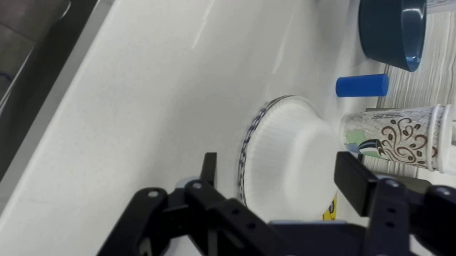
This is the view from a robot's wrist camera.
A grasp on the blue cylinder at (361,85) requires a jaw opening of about 2.9cm.
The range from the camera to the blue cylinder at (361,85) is 35.2cm.
